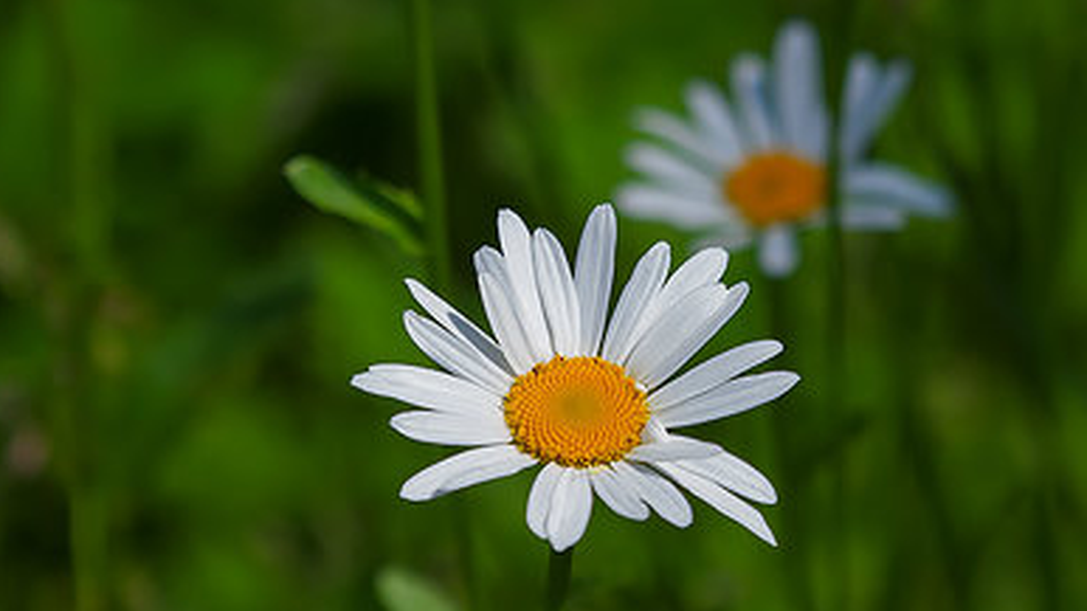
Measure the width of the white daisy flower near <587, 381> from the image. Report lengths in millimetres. Approx. 42 millimeters.
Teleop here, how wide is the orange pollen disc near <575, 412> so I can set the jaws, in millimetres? Approx. 14 millimeters.
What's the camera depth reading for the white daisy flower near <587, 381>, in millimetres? Approx. 383 millimeters.
